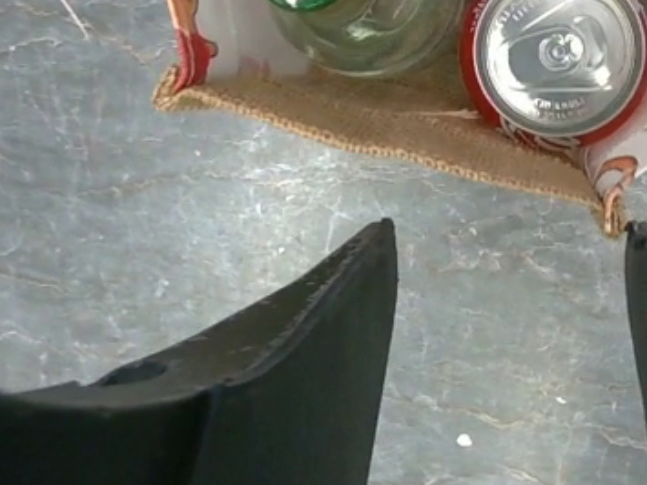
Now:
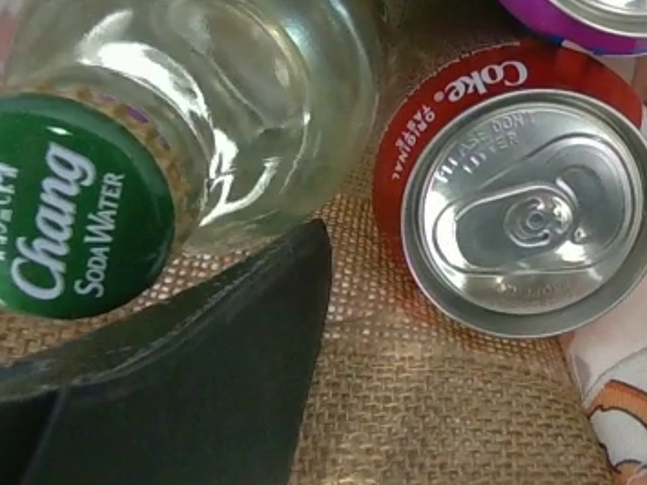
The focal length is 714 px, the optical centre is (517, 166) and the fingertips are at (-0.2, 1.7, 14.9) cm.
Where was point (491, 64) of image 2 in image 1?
out of view
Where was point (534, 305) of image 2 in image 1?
[561, 114]
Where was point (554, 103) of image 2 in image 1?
out of view
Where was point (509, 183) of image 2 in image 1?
[541, 26]
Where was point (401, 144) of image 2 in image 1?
[477, 10]
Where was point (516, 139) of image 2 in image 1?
out of view
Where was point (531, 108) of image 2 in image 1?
out of view
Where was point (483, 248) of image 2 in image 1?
[526, 72]
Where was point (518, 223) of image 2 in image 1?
[547, 53]
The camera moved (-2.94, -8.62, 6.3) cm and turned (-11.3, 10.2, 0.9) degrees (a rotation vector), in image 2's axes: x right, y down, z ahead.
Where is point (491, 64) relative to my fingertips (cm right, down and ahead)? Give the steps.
Same point in image 1: out of view, so can't triangulate
Estimated depth ≈ 13.8 cm
Right of the camera = (x - centre x) · depth / focal length = (491 - 517) · 13.8 / 714 = -0.5 cm
Down from the camera = (y - centre y) · depth / focal length = (64 - 166) · 13.8 / 714 = -2.0 cm
Offset = (right, down, depth) - fingertips = (-0.5, -2.0, 13.8) - (-0.2, 1.7, 14.9) = (-0.3, -3.7, -1.1) cm
Between the fingers? no
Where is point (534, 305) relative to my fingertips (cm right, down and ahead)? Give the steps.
Same point in image 1: (561, 114)
Lens distortion: small
Corrected for the turn = (561, 114) rotated by (11.3, -10.2, -0.9) degrees = (430, -32)
Parallax in y = -32 - 305 = -337 px
Pixels from centre = -32 - 166 = -198 px
Depth = (focal length · move down - pixels from centre · move ahead) / parallax = (714 · (-8.62) - (-198) · 6.3) / (-337) = (-6154.68 - (-1247.4)) / (-337) = -4907.28 / (-337) = 14.6 cm
Right of the camera = (x - centre x) · depth / focal length = (534 - 517) · 14.6 / 714 = 0.3 cm
Down from the camera = (y - centre y) · depth / focal length = (305 - 166) · 14.6 / 714 = 2.8 cm
Offset = (right, down, depth) - fingertips = (0.3, 2.8, 14.6) - (-0.2, 1.7, 14.9) = (0.5, 1.1, -0.3) cm
Between the fingers? yes
